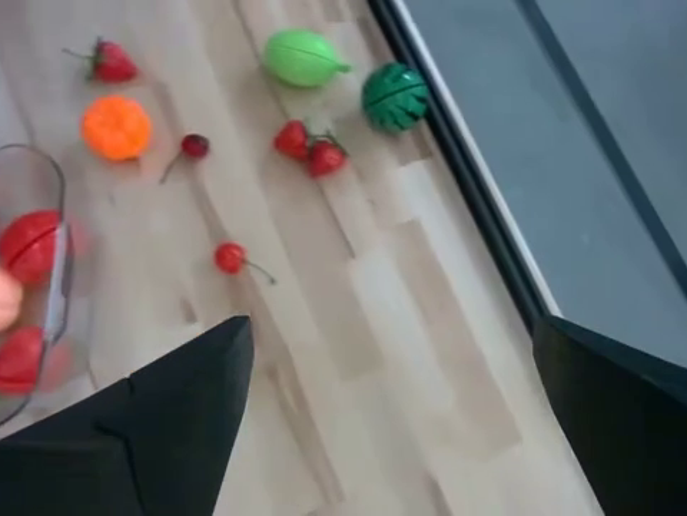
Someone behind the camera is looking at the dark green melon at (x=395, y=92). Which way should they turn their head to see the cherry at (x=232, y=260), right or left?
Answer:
left
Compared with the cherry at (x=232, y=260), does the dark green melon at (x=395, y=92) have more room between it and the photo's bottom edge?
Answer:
yes
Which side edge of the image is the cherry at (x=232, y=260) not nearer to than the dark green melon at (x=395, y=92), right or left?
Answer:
right
